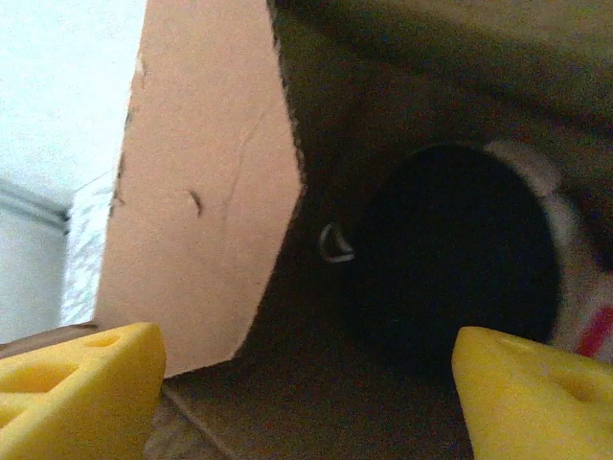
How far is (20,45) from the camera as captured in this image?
427mm

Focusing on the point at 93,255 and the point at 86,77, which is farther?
the point at 93,255

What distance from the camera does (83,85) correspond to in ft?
1.594

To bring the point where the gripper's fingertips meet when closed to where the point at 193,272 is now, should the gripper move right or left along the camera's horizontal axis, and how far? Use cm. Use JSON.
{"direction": "left", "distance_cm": 3.3}

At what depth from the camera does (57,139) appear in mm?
548

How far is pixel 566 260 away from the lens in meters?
0.154

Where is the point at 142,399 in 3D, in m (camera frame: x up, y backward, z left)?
(-0.039, -0.085, 0.037)

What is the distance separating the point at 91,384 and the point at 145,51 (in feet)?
0.275

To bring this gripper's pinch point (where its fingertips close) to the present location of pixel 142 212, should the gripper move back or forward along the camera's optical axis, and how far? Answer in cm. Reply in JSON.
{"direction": "forward", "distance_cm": 2.0}

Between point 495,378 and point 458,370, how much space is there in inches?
0.76

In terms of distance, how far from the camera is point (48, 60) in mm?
448

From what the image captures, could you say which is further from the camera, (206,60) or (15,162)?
(15,162)

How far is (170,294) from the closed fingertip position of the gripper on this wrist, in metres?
0.048

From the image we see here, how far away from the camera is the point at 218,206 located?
0.099 metres

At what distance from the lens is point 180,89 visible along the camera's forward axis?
3.84 inches

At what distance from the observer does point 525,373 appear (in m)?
0.068

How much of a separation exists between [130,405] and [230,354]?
3.2 centimetres

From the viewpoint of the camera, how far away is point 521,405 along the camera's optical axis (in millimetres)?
66

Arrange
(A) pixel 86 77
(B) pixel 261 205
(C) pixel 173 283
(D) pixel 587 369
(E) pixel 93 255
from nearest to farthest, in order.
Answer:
(D) pixel 587 369
(B) pixel 261 205
(C) pixel 173 283
(A) pixel 86 77
(E) pixel 93 255

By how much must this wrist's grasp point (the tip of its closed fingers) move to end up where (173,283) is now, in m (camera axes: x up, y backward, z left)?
(0.013, -0.018, 0.041)

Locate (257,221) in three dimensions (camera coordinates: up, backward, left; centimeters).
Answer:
(0.2, -9.3, 1.2)

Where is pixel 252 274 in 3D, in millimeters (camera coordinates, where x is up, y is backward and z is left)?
(-12, -97, 14)

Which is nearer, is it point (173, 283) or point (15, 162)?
point (173, 283)

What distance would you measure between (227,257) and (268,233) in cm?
1.6

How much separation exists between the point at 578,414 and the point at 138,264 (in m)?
0.116

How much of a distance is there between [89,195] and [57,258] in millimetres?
129

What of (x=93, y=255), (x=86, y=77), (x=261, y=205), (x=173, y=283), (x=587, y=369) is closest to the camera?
(x=587, y=369)
